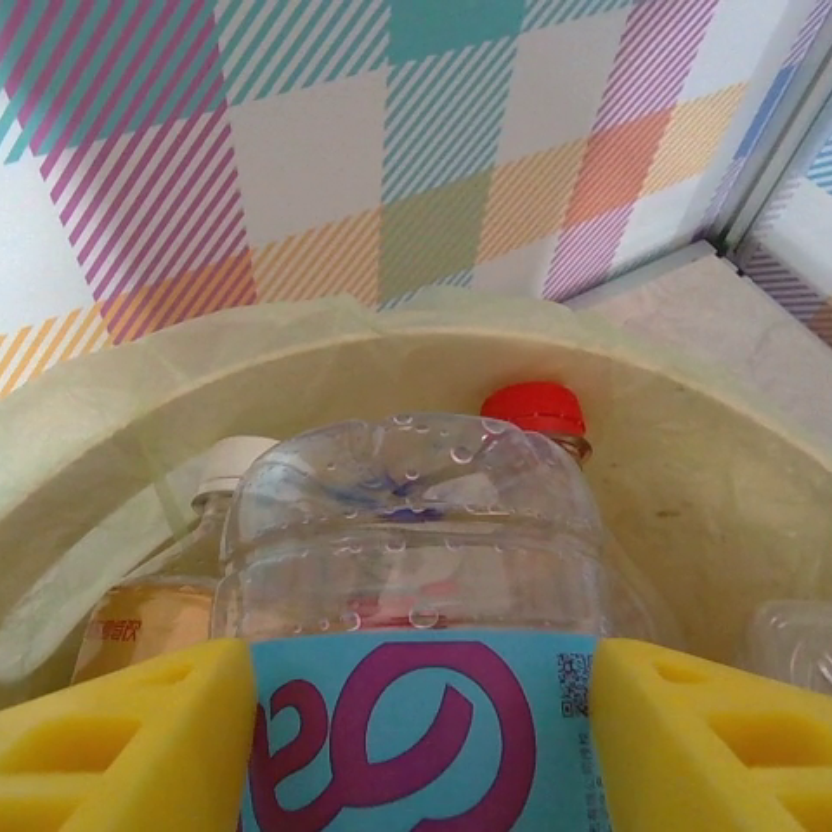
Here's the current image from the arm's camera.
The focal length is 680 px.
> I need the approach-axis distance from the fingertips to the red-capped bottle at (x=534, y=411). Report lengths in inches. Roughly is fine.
4 inches in the pointing direction.
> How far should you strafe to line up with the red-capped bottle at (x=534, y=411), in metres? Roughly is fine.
Approximately 0.03 metres to the right.
